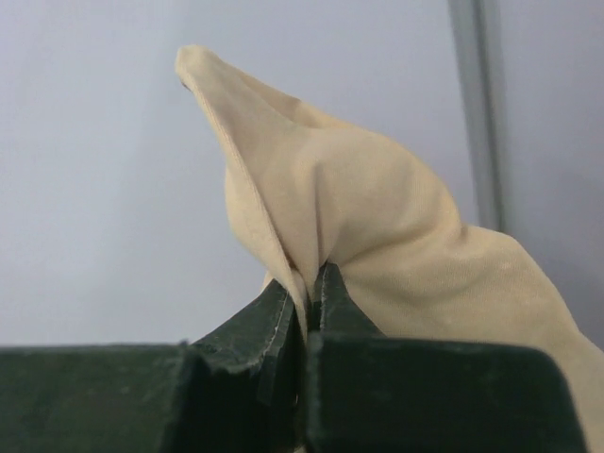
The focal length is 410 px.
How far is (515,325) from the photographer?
0.16 meters

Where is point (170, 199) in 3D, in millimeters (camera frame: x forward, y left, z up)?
(453, 145, 30)

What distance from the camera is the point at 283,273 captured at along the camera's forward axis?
0.376 feet

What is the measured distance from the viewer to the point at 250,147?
0.13 meters

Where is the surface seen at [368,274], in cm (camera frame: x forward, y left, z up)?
(14.7, -2.4, -1.7)

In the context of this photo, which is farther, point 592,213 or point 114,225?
point 114,225

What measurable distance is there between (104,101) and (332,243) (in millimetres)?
355

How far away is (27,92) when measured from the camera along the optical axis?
15.44 inches

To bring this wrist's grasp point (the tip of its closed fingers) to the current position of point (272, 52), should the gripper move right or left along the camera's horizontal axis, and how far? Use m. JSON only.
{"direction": "left", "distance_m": 0.029}

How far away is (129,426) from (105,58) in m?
0.42

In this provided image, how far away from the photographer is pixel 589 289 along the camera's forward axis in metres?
0.33

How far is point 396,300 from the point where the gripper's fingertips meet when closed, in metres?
0.04

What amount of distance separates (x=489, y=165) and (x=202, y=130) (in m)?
0.31

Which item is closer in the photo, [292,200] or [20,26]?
[292,200]

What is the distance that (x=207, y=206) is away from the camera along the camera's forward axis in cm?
45.9

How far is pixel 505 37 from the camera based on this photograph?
1.094 ft

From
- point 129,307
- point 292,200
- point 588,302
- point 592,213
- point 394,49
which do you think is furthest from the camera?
point 129,307

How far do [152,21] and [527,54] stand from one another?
321 millimetres

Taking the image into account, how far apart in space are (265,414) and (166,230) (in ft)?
1.43

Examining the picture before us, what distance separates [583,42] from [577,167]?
0.09 metres

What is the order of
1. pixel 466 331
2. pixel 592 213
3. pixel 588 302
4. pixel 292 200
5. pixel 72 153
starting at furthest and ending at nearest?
pixel 72 153
pixel 588 302
pixel 592 213
pixel 466 331
pixel 292 200

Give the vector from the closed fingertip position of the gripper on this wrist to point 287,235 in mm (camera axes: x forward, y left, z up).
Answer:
(-22, 6, 14)

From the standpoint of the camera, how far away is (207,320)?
54.2 centimetres

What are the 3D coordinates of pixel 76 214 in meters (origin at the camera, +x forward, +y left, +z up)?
(0.459, 0.249, 0.013)

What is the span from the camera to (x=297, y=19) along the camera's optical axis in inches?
14.49

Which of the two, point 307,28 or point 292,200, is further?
point 307,28

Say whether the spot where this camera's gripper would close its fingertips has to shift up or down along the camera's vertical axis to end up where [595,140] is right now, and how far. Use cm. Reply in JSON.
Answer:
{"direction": "up", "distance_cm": 7.6}
